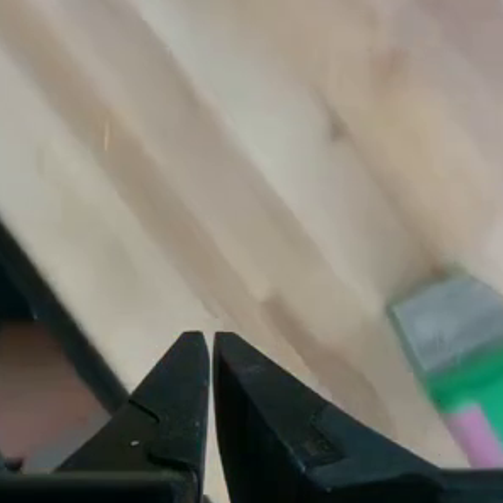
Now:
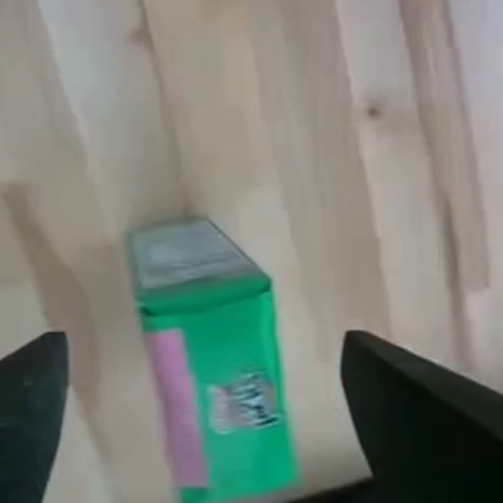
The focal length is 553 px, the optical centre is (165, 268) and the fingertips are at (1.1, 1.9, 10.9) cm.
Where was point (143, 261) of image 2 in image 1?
[411, 335]
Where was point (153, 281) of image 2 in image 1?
[429, 361]
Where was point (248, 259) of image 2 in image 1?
out of view
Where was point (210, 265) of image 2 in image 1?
[483, 330]
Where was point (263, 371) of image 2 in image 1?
out of view
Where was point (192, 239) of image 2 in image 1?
[454, 299]
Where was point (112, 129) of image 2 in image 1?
[338, 219]
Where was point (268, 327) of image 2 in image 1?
out of view
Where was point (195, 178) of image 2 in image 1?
[433, 235]
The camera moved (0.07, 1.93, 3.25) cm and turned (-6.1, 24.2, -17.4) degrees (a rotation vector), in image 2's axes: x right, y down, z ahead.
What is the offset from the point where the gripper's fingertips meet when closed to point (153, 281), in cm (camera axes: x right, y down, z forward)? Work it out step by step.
Match in image 1: (429, 361)
Lens distortion: small
Without the rotation = (429, 361) rotated by (6.1, -24.2, 17.4) degrees = (153, 329)
Shift in y = 329 - 281 = 48 px
Pixels from centre = 329 - 268 = 61 px
Depth = (focal length · move down - pixels from centre · move ahead) / shift = (553 · 1.93 - 61 · 3.25) / 48 = (1067.29 - 198.25) / 48 = 869.04 / 48 = 18.1 cm
Right of the camera = (x - centre x) · depth / focal length = (153 - 165) · 18.1 / 553 = -0.4 cm
Down from the camera = (y - centre y) · depth / focal length = (281 - 268) · 18.1 / 553 = 0.4 cm
Offset = (right, down, depth) - fingertips = (-0.4, 0.4, 18.1) - (1.1, 1.9, 10.9) = (-1.5, -1.5, 7.2) cm
Would closing now pinch that exact spot? no
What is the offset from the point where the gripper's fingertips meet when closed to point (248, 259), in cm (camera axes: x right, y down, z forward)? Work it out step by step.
Match in image 1: out of view, so can't triangulate
Depth ≈ 18.5 cm
Right of the camera = (x - centre x) · depth / focal length = (248 - 165) · 18.5 / 553 = 2.8 cm
Down from the camera = (y - centre y) · depth / focal length = (259 - 268) · 18.5 / 553 = -0.3 cm
Offset = (right, down, depth) - fingertips = (2.8, -0.3, 18.5) - (1.1, 1.9, 10.9) = (1.7, -2.2, 7.6) cm
Would closing now pinch that exact spot? no
